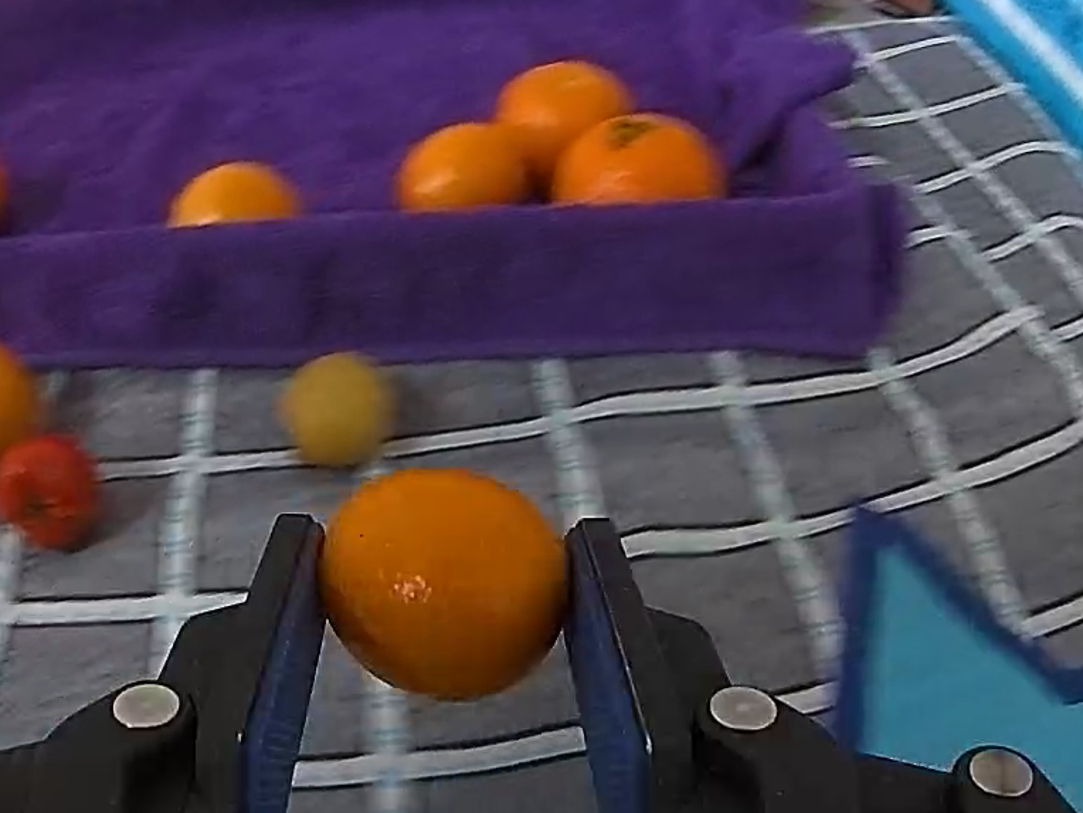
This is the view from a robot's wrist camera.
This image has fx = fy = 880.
If the image were flipped top to bottom before planning, on which side, left or right, would the small yellow fruit @ (338,407) appear?
Left

If a background remover erased everything farther away than the nearer of the oval orange fruit @ (440,573) and the small yellow fruit @ (338,407), would the oval orange fruit @ (440,573) survive?
Yes

Where would you grab the small yellow fruit @ (338,407), its right or left side, to pull it in toward the middle of the image?
Right

